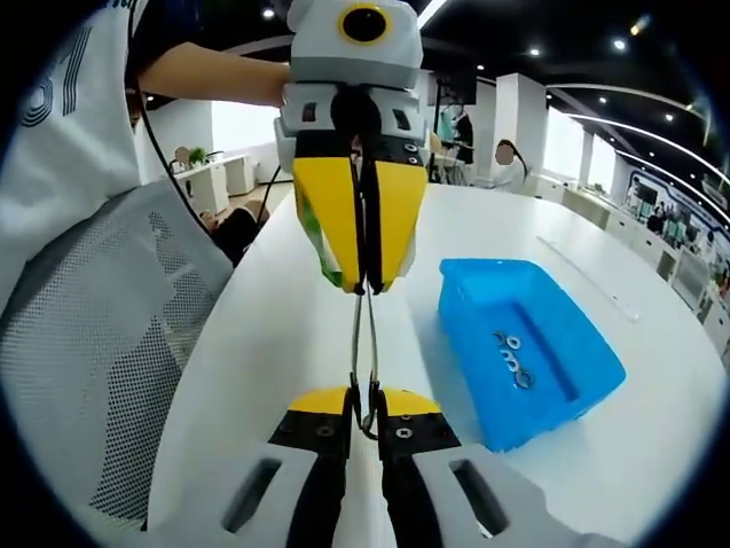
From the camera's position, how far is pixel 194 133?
3.136 metres

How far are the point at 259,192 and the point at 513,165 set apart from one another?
3814mm

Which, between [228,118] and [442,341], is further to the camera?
[228,118]

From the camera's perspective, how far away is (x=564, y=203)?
208.6cm

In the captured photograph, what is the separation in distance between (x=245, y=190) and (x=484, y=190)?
3949 millimetres

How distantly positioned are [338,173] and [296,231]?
0.350 meters

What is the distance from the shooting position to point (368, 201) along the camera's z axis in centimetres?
9.2

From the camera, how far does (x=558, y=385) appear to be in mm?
145

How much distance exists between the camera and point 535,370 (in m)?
0.164

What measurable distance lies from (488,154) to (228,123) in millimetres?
4904

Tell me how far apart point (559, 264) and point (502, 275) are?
0.793 ft

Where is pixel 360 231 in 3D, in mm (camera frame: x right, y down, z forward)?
(-2, -15, 85)

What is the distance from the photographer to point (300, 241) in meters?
0.377

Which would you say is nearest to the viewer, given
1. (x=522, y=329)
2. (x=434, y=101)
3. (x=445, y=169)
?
(x=522, y=329)

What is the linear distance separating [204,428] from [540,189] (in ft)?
12.924

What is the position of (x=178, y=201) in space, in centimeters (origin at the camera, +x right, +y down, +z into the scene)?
(-23.3, -9.2, 22.6)

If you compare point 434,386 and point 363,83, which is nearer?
point 363,83

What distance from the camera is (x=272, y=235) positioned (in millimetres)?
398

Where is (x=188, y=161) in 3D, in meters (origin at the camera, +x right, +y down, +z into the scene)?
(-2.609, -1.686, 2.583)

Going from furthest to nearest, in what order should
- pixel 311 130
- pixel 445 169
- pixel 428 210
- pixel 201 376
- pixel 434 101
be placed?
1. pixel 445 169
2. pixel 434 101
3. pixel 428 210
4. pixel 201 376
5. pixel 311 130

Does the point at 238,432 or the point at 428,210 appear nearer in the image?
the point at 238,432

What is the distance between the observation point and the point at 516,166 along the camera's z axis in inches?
69.98

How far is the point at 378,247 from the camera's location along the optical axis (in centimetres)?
8.3
